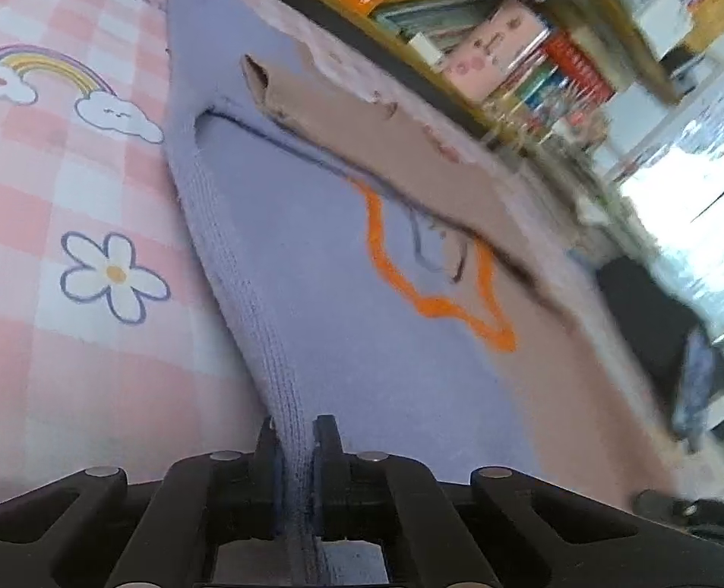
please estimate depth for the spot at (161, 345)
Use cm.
17.0 centimetres

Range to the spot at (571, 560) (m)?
0.067 metres

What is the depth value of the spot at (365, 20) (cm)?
66.7 centimetres

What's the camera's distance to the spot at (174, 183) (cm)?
21.8 centimetres

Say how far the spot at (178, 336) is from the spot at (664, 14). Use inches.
35.6 inches

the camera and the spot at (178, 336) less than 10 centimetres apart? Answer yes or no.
no

